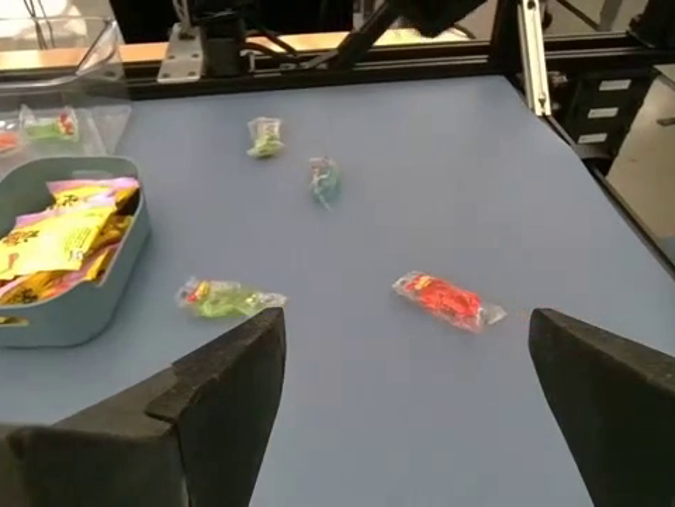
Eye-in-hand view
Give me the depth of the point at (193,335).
~32.8 cm
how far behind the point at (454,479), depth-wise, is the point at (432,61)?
~35.1 cm
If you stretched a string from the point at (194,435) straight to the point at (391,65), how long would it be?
~60.4 cm
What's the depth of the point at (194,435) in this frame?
~6.4 cm
